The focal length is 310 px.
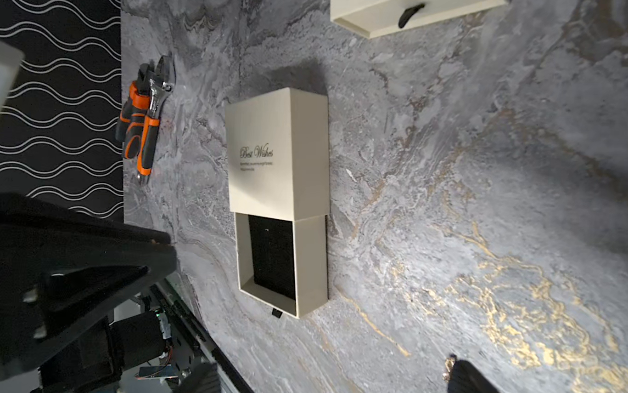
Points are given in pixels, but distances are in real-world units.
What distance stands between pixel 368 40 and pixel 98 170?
24.89 inches

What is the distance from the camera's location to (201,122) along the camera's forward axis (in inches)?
14.02

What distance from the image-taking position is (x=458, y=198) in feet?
0.52

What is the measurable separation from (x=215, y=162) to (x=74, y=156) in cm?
42.3

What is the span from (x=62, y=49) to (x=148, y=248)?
0.54 meters

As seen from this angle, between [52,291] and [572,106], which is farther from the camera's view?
[52,291]

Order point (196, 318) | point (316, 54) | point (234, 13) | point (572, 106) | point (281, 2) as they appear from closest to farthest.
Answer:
point (572, 106) → point (316, 54) → point (281, 2) → point (234, 13) → point (196, 318)

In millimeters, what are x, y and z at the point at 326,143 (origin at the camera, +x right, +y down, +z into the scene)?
(10, -35, 218)

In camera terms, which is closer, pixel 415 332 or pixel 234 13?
pixel 415 332

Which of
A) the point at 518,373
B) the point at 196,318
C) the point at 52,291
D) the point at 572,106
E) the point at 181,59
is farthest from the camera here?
the point at 196,318

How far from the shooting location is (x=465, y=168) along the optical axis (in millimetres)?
154

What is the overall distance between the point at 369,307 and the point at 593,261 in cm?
12.5

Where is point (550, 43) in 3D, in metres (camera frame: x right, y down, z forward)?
(0.102, -0.061, 0.126)

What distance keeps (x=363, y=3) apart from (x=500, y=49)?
0.224ft

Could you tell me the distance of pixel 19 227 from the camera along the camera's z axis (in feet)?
0.50

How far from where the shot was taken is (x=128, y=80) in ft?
1.73

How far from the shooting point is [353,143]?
20.6cm

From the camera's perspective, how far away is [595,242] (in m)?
0.12

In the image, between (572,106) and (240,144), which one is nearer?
(572,106)

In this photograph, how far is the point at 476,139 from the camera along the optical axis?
0.492 feet

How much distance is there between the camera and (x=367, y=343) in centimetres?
20.9

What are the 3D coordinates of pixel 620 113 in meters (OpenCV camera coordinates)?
(0.119, -0.030, 0.111)

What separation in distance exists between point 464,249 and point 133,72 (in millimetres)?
539
